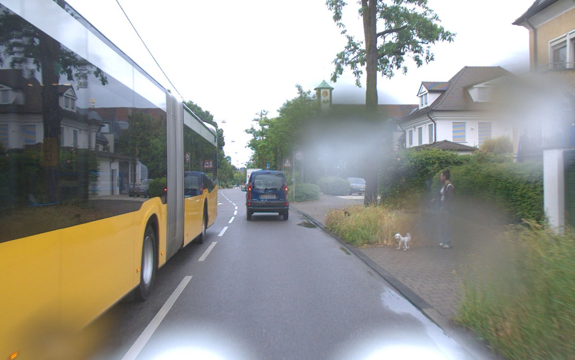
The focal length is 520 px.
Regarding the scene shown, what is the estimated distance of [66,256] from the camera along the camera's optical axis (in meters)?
3.80

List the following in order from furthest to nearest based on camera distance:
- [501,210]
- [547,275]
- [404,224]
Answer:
[501,210], [404,224], [547,275]

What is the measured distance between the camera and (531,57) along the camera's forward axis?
22907mm

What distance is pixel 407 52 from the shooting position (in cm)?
1679

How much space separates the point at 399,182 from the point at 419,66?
29.0 ft

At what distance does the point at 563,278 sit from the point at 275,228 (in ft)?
40.8

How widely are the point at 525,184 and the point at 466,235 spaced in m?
1.84

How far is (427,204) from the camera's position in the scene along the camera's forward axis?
2457 centimetres

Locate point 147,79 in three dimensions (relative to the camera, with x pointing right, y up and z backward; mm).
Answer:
(-1715, 1172, -6346)

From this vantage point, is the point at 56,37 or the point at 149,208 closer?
the point at 56,37

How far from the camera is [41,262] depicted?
3352mm

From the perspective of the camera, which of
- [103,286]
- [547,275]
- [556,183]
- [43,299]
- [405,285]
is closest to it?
[43,299]

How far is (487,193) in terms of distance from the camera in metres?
13.6

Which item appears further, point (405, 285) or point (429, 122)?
point (429, 122)

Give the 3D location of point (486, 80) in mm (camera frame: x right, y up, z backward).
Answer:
(15227, 7215, -39444)

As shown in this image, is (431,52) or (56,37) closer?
(56,37)

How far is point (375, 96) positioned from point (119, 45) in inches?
407

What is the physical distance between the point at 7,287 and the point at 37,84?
289 cm

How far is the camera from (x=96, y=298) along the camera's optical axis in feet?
14.6

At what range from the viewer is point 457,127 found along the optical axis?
3900 cm

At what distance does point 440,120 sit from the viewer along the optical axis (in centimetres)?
3884

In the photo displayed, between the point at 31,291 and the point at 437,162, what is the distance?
23.3 m

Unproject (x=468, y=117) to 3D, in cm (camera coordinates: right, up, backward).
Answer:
(1364, 446, -3892)
